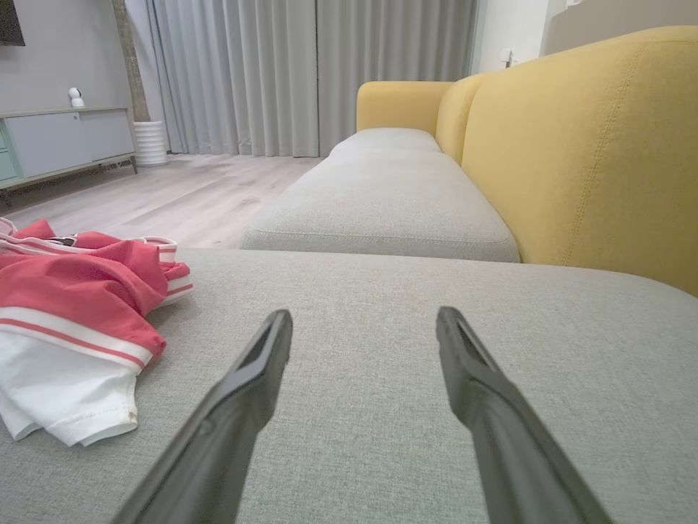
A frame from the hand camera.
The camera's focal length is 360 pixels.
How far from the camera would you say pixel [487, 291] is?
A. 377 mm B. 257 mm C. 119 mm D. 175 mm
A
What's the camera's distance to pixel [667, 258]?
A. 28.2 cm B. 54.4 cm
B
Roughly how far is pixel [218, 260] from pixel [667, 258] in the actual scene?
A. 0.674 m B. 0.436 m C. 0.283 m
A
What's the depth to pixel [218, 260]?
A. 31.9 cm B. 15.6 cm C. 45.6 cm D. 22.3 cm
C
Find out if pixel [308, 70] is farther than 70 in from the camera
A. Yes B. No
A
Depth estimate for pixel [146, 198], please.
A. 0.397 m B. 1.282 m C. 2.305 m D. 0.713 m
C
